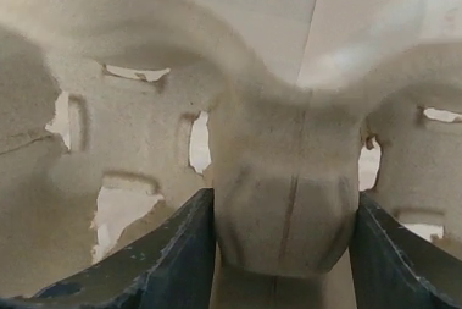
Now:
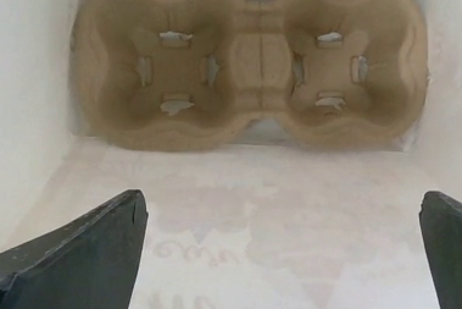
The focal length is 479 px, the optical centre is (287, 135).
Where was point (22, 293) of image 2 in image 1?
on the gripper
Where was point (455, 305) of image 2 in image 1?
on the gripper
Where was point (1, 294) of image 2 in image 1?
on the gripper
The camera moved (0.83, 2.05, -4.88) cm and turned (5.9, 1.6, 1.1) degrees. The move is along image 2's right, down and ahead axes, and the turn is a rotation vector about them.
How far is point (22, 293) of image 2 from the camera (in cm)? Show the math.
Same point in image 1: it moves with the camera, so can't triangulate
Estimated depth ≈ 7.9 cm
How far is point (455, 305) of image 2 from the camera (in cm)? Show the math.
Same point in image 1: it moves with the camera, so can't triangulate
Estimated depth ≈ 11.9 cm
